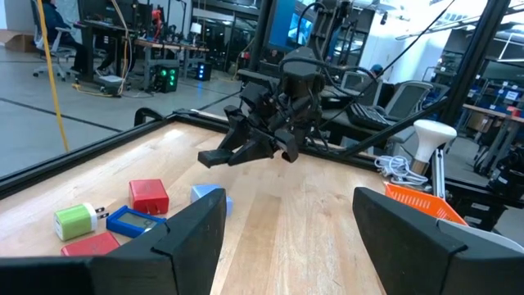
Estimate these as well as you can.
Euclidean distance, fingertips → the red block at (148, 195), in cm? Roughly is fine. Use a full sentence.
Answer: Measured at the fingertips, my distance to the red block at (148, 195) is 31 cm.
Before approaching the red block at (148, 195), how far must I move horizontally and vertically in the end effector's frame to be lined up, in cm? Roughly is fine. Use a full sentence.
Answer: The alignment correction needed for the red block at (148, 195) in the gripper's frame is 17 cm to the left and 13 cm down.
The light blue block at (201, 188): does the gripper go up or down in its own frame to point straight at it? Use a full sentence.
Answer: To aim directly at the light blue block at (201, 188), the end effector must shift, in its own frame, down.
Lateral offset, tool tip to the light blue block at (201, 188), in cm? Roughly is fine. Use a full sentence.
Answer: The left/right gap between the gripper fingers and the light blue block at (201, 188) measures 11 cm to the left.
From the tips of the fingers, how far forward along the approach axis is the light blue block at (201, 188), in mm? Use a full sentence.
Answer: Along where the gripper points, the separation between its tips and the light blue block at (201, 188) is 273 mm.
